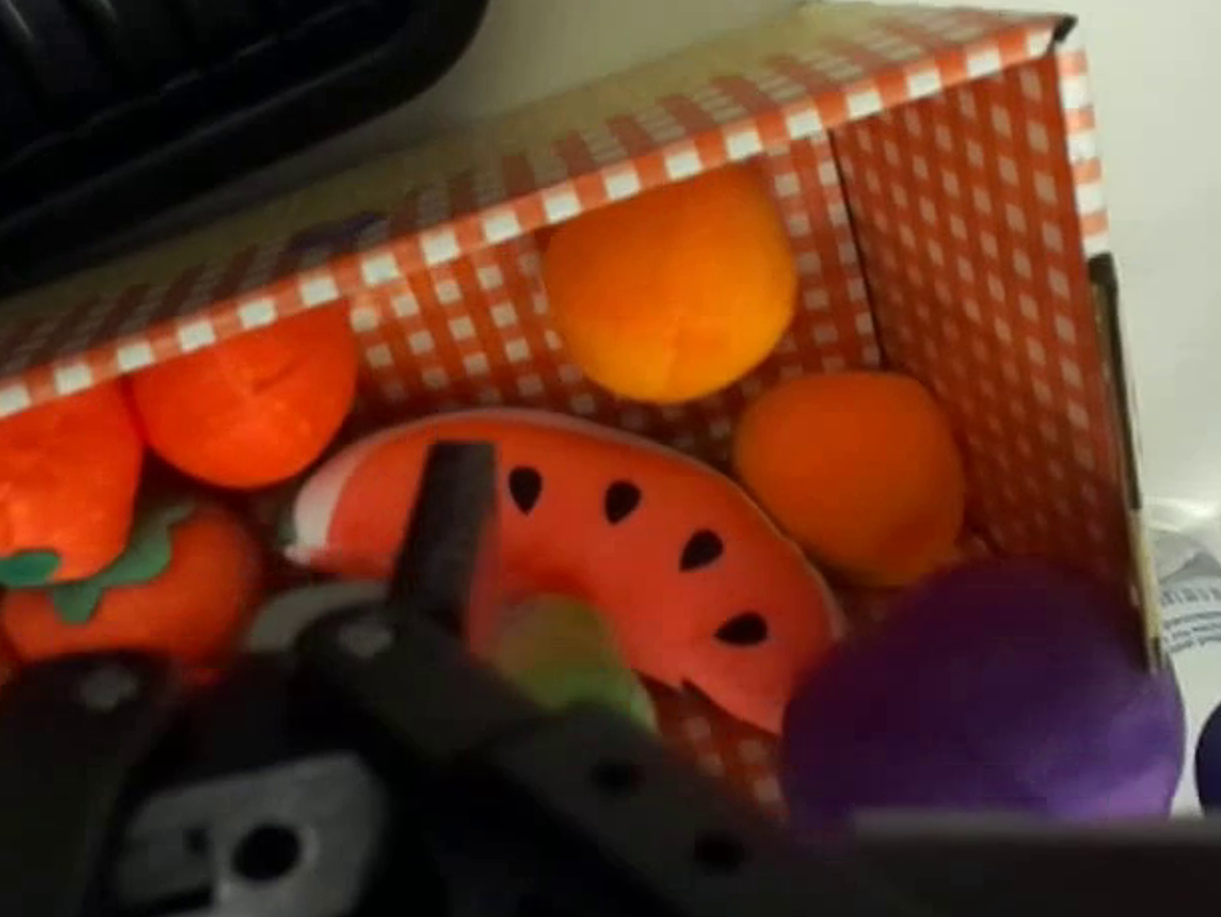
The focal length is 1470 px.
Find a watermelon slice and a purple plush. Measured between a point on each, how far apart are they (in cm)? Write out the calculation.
Watermelon slice: at (629, 533), depth ≈ 33.7 cm
Purple plush: at (985, 707), depth ≈ 27.7 cm
Gap across the image ≈ 7.0 cm
Depth gap = 33.7 − 27.7 = 6.0 cm
Total distance = √(gap across the image² + depth gap²) = √(7.0² + 6.0²) = 9.2 cm
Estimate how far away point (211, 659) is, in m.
0.335
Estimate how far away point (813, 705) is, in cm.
30.2
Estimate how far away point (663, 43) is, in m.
0.341
